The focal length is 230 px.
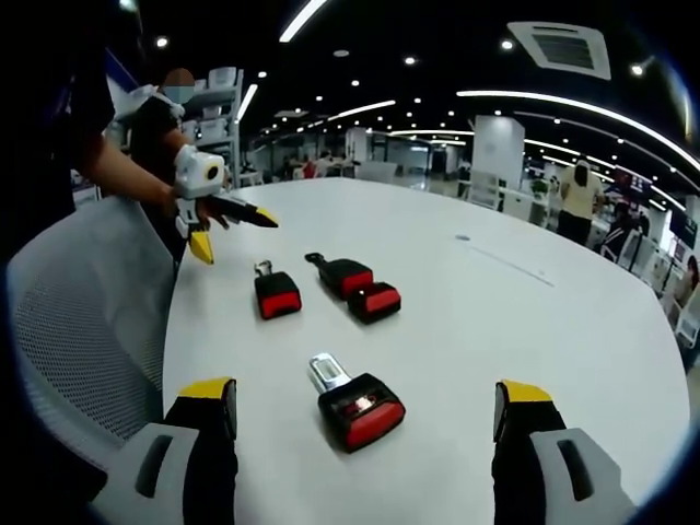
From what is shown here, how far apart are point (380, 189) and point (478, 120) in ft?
15.394

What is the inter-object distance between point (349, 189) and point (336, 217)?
57.7cm

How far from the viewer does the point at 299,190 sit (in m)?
1.175

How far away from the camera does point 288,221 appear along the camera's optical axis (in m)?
0.640

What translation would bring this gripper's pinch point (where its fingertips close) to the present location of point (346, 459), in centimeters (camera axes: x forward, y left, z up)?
(0.0, 1.2, -7.2)

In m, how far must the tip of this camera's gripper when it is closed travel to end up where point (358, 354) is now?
0.099

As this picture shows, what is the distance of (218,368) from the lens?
0.187 m

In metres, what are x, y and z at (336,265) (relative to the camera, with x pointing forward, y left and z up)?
(0.330, 0.030, 0.010)

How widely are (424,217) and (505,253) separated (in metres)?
0.316

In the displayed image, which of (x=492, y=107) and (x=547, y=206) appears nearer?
(x=547, y=206)

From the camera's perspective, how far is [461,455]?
0.400 ft

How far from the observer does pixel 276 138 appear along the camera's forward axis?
550.3 centimetres

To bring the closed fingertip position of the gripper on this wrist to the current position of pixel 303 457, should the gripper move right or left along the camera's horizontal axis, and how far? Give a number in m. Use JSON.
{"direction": "left", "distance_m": 0.043}

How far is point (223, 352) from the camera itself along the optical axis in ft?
0.678

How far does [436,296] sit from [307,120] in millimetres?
6970

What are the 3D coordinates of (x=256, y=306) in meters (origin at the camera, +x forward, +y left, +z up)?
(0.282, 0.132, -0.046)

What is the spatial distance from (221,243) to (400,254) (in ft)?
1.365

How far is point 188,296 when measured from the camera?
0.944ft

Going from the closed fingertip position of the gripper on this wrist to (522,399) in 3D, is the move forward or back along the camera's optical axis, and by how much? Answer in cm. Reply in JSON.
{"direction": "back", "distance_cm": 5.6}

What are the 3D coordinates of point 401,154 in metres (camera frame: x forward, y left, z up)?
(5.811, -1.237, 3.264)

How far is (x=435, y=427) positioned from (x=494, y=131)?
5.600 metres

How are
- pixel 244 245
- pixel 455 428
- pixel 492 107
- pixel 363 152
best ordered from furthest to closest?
pixel 363 152, pixel 492 107, pixel 244 245, pixel 455 428

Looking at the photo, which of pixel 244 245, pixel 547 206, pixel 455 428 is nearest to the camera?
pixel 455 428

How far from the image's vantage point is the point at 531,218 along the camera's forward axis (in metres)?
2.539

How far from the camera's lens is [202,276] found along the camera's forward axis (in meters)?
0.345

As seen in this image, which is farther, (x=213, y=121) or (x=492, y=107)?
(x=492, y=107)
